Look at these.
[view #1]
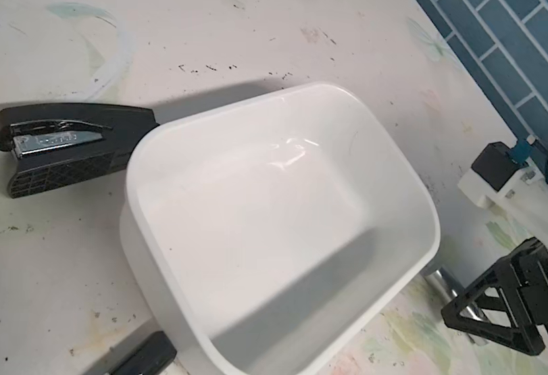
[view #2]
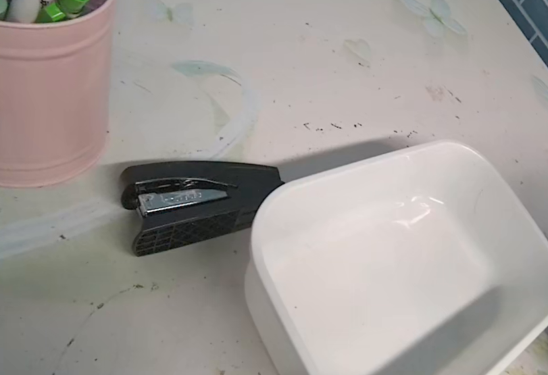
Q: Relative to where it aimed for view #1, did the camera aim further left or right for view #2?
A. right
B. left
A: B. left
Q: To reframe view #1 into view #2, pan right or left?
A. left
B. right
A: A. left
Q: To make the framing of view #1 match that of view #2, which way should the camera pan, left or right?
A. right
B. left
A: B. left
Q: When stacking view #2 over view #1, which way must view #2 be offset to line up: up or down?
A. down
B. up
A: B. up
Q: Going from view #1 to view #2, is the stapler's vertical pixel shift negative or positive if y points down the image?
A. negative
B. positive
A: B. positive
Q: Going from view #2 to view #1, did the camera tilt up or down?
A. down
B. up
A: A. down
